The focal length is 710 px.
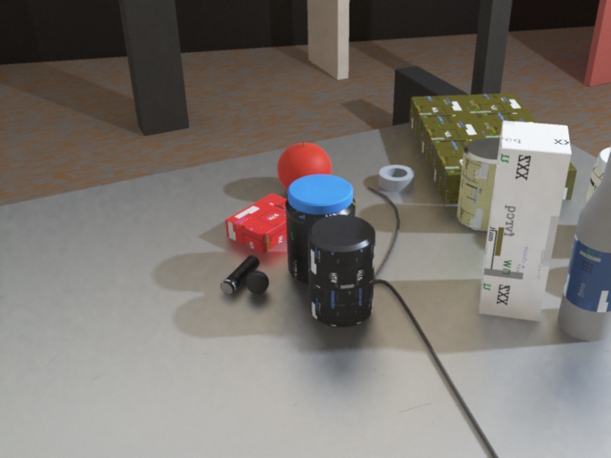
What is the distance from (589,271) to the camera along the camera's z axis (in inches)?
28.81

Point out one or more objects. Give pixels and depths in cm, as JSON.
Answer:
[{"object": "can", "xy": [341, 270], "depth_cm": 75.4}, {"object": "box", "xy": [523, 218], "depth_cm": 74.0}]

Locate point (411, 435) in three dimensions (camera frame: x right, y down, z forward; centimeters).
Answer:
(9.9, 19.4, 66.3)

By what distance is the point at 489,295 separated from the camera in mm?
799

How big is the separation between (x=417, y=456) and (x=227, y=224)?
0.43 meters

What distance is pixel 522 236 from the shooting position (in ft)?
2.46

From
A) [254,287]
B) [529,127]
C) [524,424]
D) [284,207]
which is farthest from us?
[284,207]

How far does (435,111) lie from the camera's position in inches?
47.56

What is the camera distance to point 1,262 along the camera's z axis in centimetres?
92.9

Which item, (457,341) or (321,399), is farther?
(457,341)

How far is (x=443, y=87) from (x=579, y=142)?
23.73 inches

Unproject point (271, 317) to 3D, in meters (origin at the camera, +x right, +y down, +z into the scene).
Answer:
(-0.039, 0.103, 0.818)

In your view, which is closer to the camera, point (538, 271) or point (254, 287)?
point (538, 271)

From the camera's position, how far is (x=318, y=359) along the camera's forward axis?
75.6 centimetres

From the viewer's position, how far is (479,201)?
94.2 centimetres

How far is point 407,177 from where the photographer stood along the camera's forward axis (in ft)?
3.51

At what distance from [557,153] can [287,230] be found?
12.68 inches

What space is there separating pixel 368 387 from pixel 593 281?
25.9 centimetres
